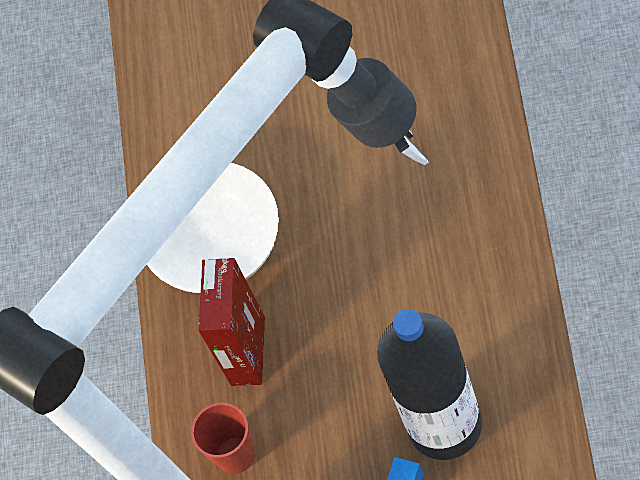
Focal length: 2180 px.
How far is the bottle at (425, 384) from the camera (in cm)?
237.6
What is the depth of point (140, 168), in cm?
276.4
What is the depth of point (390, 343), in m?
2.309
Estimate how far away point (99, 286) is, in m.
1.866
